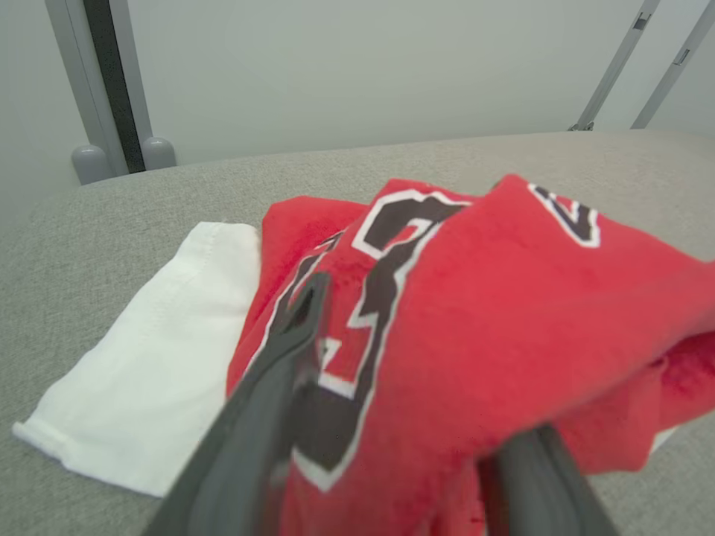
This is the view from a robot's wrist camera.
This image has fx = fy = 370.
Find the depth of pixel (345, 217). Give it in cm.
18.8 centimeters
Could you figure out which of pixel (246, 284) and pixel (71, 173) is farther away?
Pixel (71, 173)
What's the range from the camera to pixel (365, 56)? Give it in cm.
56.3 centimeters
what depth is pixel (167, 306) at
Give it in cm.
16.6 centimeters
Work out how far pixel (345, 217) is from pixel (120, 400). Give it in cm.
12.1 centimeters
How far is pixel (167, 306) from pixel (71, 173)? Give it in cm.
45.4 centimeters
